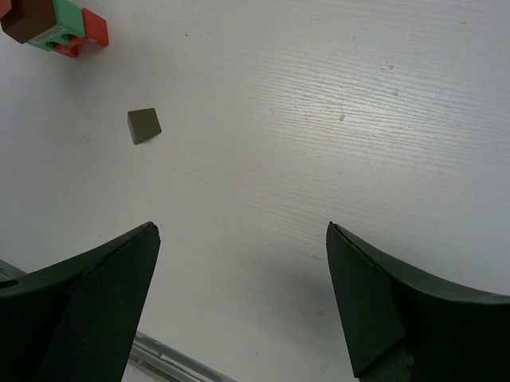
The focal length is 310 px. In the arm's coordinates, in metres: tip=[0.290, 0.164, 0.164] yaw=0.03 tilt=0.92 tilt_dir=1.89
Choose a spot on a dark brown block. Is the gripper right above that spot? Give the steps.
Dark brown block: pixel (142, 121)
Spot straight below the gripper: (306, 211)
Gap right in the picture ≈ -0.174 m
Gap up in the picture ≈ 0.093 m
Picture right, in the arm's axes = (cos(yaw), sin(yaw)) = (cos(0.03), sin(0.03)) = (1.000, 0.030)
Picture up, in the arm's axes = (-sin(yaw), cos(yaw)) = (-0.030, 1.000)
Move = gap right × picture right + gap up × picture up = -0.174 × (1.000, 0.030) + 0.093 × (-0.030, 1.000) = (-0.177, 0.088) m
New position = tip + move = (0.290, 0.164) + (-0.177, 0.088) = (0.113, 0.252) m
Length of the move = √((-0.177)² + 0.088²) = 0.198 m
Lined up (within 0.02 m)? 0.198 ≥ 0.02, so no
